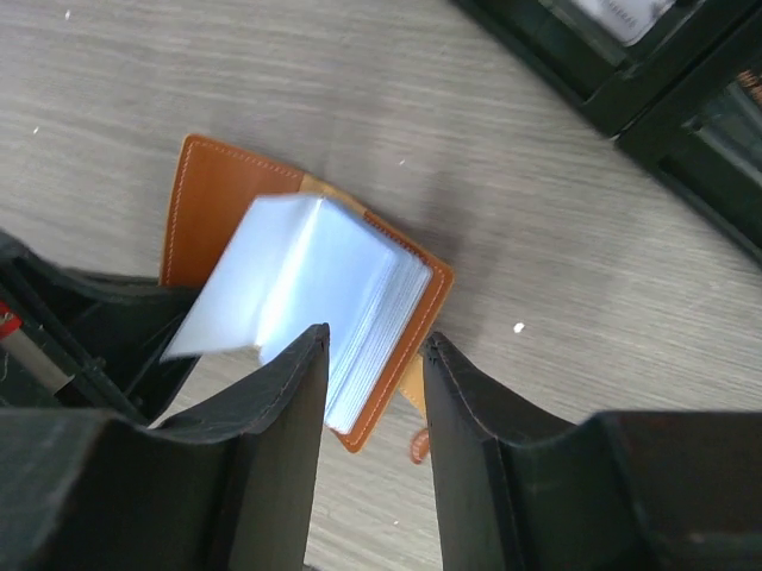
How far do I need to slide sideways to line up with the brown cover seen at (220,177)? Left: 7.5 cm
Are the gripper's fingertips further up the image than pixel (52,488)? Yes
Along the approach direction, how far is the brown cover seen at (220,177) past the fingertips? 9.9 cm
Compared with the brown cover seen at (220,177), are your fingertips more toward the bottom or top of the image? Bottom
